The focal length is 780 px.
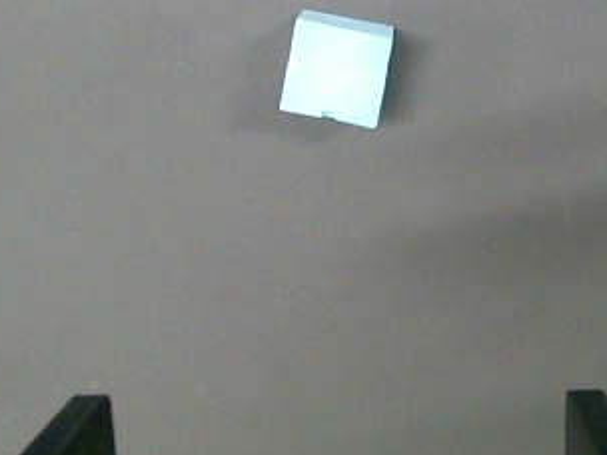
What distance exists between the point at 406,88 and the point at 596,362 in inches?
10.02

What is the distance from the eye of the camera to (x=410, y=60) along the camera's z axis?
1.696ft

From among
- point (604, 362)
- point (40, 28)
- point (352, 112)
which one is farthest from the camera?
point (604, 362)

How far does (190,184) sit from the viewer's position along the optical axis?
1.847 ft

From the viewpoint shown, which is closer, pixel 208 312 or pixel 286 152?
pixel 286 152

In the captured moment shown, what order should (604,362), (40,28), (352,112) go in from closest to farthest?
(352,112)
(40,28)
(604,362)

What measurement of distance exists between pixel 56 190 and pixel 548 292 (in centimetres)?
36.3

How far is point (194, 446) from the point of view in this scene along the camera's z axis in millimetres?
635

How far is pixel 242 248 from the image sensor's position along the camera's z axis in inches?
22.67

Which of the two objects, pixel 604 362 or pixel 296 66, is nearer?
pixel 296 66

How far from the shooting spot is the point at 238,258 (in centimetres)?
57.9

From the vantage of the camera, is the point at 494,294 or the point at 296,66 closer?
the point at 296,66

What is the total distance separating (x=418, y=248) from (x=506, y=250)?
0.064 m

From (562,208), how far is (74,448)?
0.460m

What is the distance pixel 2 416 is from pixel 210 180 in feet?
0.838

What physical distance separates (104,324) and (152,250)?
71 millimetres

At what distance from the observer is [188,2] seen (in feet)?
1.706

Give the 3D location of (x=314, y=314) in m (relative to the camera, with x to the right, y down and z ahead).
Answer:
(0.009, 0.063, 0.587)

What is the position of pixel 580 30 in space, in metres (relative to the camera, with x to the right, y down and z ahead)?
(0.187, -0.133, 0.497)

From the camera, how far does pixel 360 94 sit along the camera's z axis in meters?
0.472

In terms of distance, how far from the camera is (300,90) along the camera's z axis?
48.2cm

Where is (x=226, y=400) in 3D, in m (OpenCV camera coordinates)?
(-0.057, 0.131, 0.618)

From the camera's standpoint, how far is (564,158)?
528 mm
